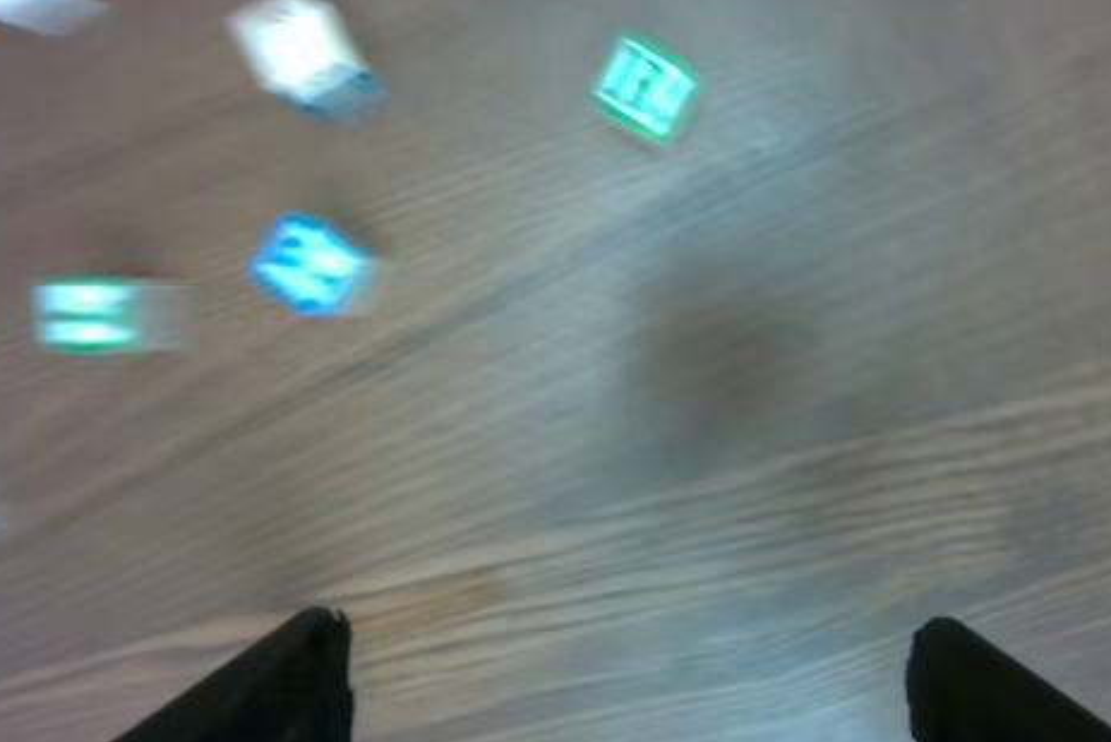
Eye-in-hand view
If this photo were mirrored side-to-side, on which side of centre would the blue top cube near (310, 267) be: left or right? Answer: Right
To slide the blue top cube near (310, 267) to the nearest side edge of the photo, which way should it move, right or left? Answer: Left
